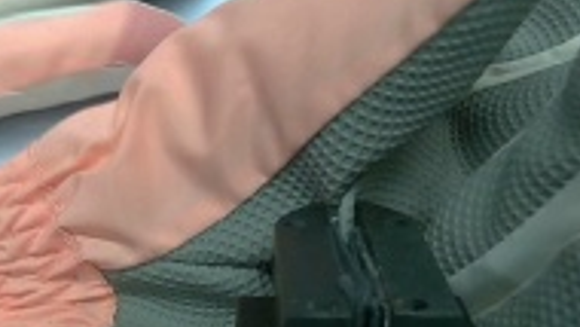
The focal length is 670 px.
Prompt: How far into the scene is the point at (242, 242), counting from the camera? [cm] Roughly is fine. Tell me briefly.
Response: It's 11 centimetres away.

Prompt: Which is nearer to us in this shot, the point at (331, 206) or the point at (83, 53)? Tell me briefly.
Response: The point at (331, 206), I think.

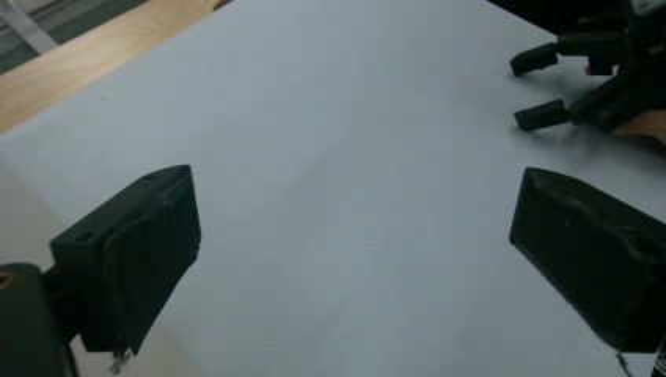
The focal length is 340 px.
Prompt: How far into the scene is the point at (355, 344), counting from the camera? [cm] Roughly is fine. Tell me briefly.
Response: It's 23 centimetres away.

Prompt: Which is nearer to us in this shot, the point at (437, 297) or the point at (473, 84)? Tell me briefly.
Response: The point at (437, 297), I think.

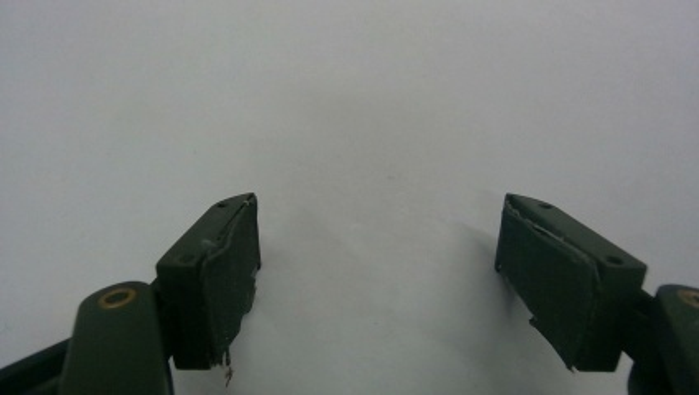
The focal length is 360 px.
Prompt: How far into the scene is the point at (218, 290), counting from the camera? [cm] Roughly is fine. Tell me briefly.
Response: It's 8 centimetres away.

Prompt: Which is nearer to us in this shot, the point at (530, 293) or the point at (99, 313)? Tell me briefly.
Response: The point at (99, 313), I think.

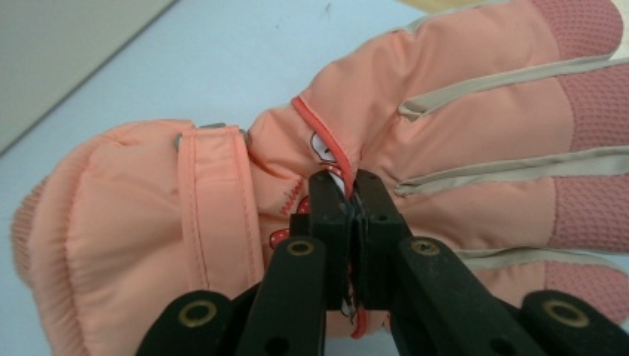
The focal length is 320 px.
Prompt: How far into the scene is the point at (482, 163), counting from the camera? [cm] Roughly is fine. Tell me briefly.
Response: It's 12 centimetres away.

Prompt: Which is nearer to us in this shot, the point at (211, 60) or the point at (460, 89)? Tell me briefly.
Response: The point at (460, 89), I think.

